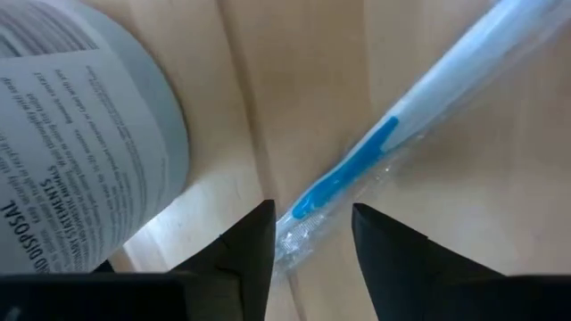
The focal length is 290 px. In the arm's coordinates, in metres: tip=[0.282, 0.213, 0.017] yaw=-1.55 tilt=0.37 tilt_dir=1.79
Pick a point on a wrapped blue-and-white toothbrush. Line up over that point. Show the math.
Wrapped blue-and-white toothbrush: at (375, 144)
Spot straight below the gripper: (315, 211)
Gap right in the picture: about 0.019 m
Gap up in the picture: about 0.031 m
Picture right, in the arm's axes = (cos(yaw), sin(yaw)) = (cos(-1.55), sin(-1.55)) = (0.021, -1.000)
Picture up, in the arm's axes = (-sin(yaw), cos(yaw)) = (1.000, 0.021)
Move = gap right * picture right + gap up * picture up = 0.019 * (0.021, -1.000) + 0.031 * (1.000, 0.021) = (0.031, -0.018) m
Target = tip + move = (0.282, 0.213) + (0.031, -0.018) = (0.313, 0.195) m
Length of the move = sqrt(0.031^2 + (-0.018)^2) = 0.036 m
Lined up before moving (within 0.02 m)? 0.036 >= 0.02, so no
